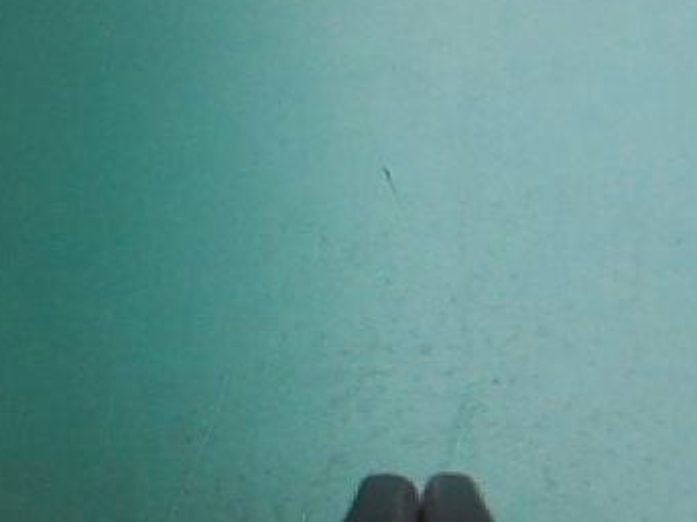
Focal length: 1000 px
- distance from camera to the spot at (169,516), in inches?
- 13 in.
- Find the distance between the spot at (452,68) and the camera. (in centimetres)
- 38 cm.
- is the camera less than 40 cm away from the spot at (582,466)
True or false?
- True.
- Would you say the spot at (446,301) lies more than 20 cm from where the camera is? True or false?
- True.
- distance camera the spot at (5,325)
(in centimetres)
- 38 cm.
